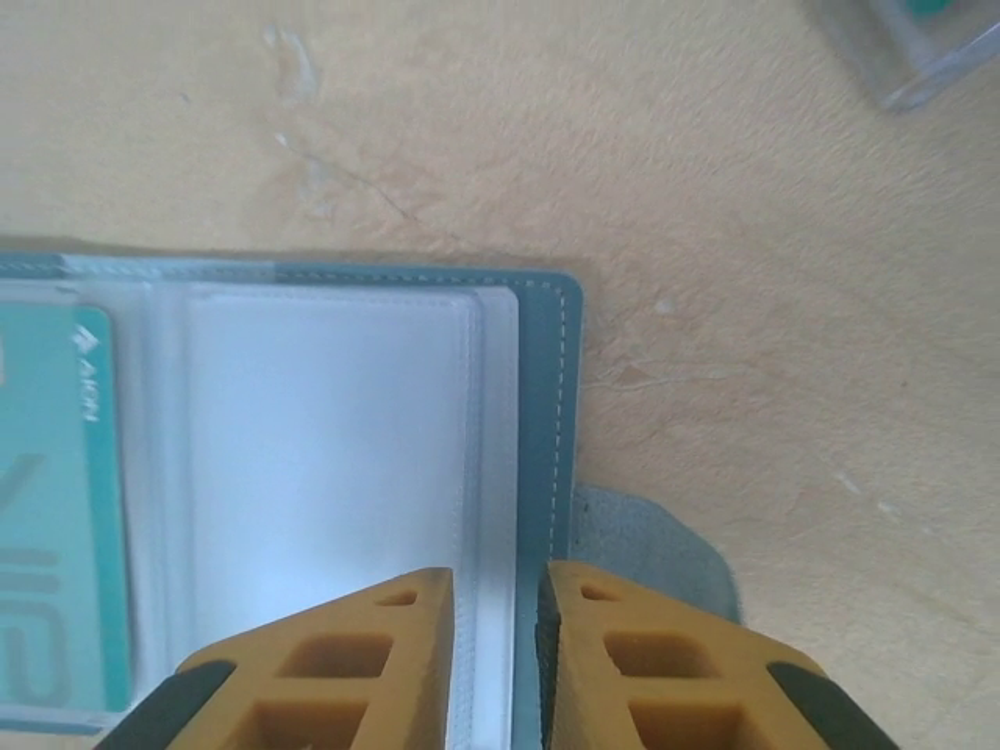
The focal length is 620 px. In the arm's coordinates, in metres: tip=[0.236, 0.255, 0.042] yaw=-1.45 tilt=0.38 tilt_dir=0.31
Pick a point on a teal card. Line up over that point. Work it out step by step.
Teal card: pixel (55, 500)
Where the gripper would land: (511, 534)
Offset right in the image ≈ -0.093 m
Offset up in the image ≈ 0.004 m
Image right, in the arm's axes = (cos(yaw), sin(yaw)) = (cos(-1.45), sin(-1.45)) = (0.121, -0.993)
Image up, in the arm's axes = (-sin(yaw), cos(yaw)) = (0.993, 0.121)
Move = offset right × image right + offset up × image up = -0.093 × (0.121, -0.993) + 0.004 × (0.993, 0.121) = (-0.007, 0.093) m
Goal = tip + move = (0.236, 0.255) + (-0.007, 0.093) = (0.229, 0.348) m
Distance to move = √((-0.007)² + 0.093²) = 0.093 m
Lined up before moving (within 0.02 m)? 0.093 ≥ 0.02, so no
